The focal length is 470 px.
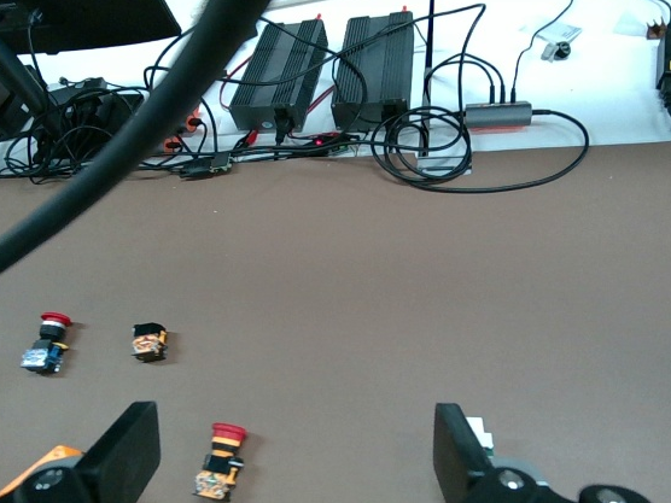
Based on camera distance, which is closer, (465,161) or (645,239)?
(645,239)

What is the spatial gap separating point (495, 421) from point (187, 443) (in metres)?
0.34

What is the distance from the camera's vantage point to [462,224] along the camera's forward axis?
628mm

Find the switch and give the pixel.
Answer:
[479,431]

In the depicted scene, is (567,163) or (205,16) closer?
(205,16)

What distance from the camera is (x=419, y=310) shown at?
0.57 meters

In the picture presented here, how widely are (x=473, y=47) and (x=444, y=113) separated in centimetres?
21.1

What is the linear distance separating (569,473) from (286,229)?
0.45m

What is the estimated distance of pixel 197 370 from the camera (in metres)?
0.58

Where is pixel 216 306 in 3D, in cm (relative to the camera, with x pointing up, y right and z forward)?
(-7.5, -16.1, 63.3)

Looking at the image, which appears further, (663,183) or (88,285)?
(88,285)

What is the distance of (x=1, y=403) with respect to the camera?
61.4cm

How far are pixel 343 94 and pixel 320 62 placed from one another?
95mm

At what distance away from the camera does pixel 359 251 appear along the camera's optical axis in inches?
25.12

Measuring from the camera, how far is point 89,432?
1.859 feet

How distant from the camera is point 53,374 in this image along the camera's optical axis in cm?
62.4

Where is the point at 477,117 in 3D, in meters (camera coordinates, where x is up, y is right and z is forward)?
(0.202, 0.214, 0.706)

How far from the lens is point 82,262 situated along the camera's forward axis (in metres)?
0.73
